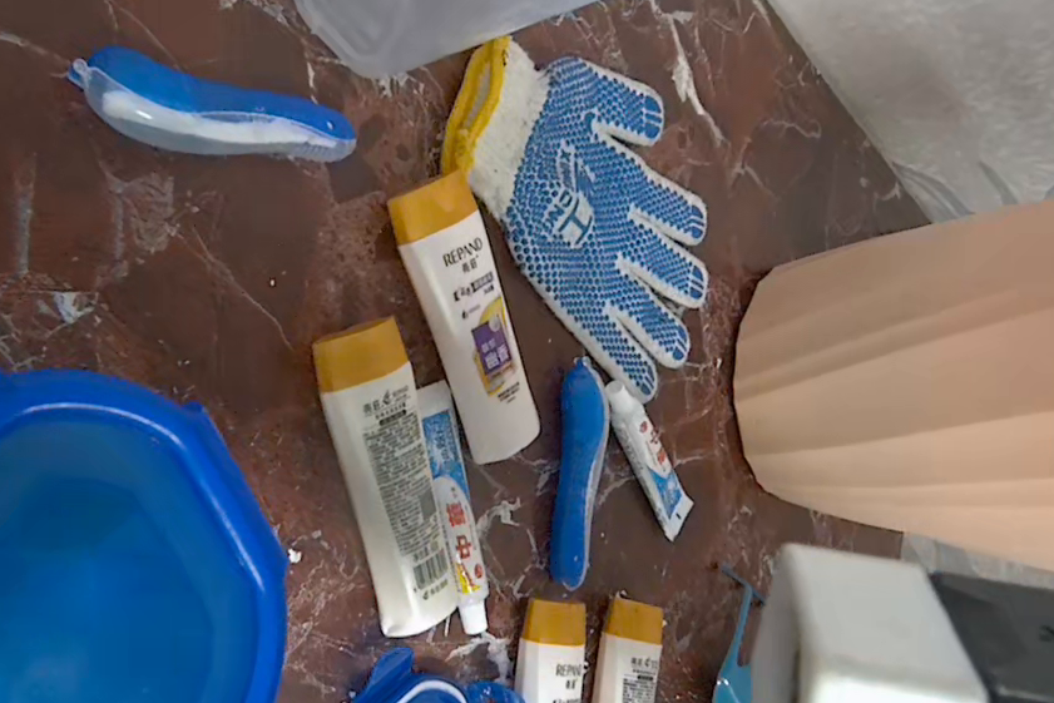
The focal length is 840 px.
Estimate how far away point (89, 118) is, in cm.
28.1
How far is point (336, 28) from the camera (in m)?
0.328
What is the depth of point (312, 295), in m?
0.339
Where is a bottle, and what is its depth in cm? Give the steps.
Pixel: (439, 227)
Opposite edges: (423, 185), (516, 453)
Span in pixels = √((516 - 423)² + (453 - 185)²) = 284 px
Physical span ≈ 11.8 cm
Depth = focal length · physical span / span in pixels = 840 · 11.8 / 284 = 34.9 cm
